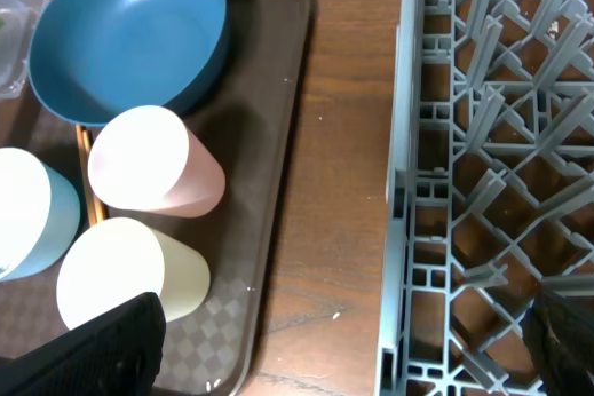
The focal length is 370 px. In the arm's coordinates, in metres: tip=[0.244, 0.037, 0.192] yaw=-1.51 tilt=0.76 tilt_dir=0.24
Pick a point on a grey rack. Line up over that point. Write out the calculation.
Grey rack: pixel (592, 134)
Spot straight below the gripper: (383, 315)
Error right in the image ≈ 0.165 m
Error up in the image ≈ 0.134 m
Image right, in the arm's axes = (cos(yaw), sin(yaw)) = (cos(-1.51), sin(-1.51)) = (0.061, -0.998)
Image up, in the arm's axes = (-sin(yaw), cos(yaw)) = (0.998, 0.061)
Move = error right * image right + error up * image up = 0.165 * (0.061, -0.998) + 0.134 * (0.998, 0.061) = (0.144, -0.156) m
Target = tip + move = (0.244, 0.037) + (0.144, -0.156) = (0.388, -0.119) m
Length of the move = sqrt(0.144^2 + (-0.156)^2) = 0.212 m
Lined up to begin with (within 0.02 m)? 0.212 >= 0.02, so no
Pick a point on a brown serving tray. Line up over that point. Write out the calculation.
Brown serving tray: pixel (239, 120)
Spot straight below the gripper: (383, 315)
Error right in the image ≈ -0.130 m
Error up in the image ≈ 0.172 m
Image right, in the arm's axes = (cos(yaw), sin(yaw)) = (cos(-1.51), sin(-1.51)) = (0.061, -0.998)
Image up, in the arm's axes = (-sin(yaw), cos(yaw)) = (0.998, 0.061)
Move = error right * image right + error up * image up = -0.130 * (0.061, -0.998) + 0.172 * (0.998, 0.061) = (0.164, 0.140) m
Target = tip + move = (0.244, 0.037) + (0.164, 0.140) = (0.408, 0.177) m
Length of the move = sqrt(0.164^2 + 0.140^2) = 0.216 m
Lined up to begin with (within 0.02 m)? 0.216 >= 0.02, so no
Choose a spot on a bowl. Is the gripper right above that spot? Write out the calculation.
Bowl: pixel (127, 52)
Spot straight below the gripper: (383, 315)
Error right in the image ≈ -0.261 m
Error up in the image ≈ 0.259 m
Image right, in the arm's axes = (cos(yaw), sin(yaw)) = (cos(-1.51), sin(-1.51)) = (0.061, -0.998)
Image up, in the arm's axes = (-sin(yaw), cos(yaw)) = (0.998, 0.061)
Move = error right * image right + error up * image up = -0.261 * (0.061, -0.998) + 0.259 * (0.998, 0.061) = (0.243, 0.276) m
Target = tip + move = (0.244, 0.037) + (0.243, 0.276) = (0.487, 0.313) m
Length of the move = sqrt(0.243^2 + 0.276^2) = 0.368 m
Lined up (within 0.02 m)? 0.368 >= 0.02, so no
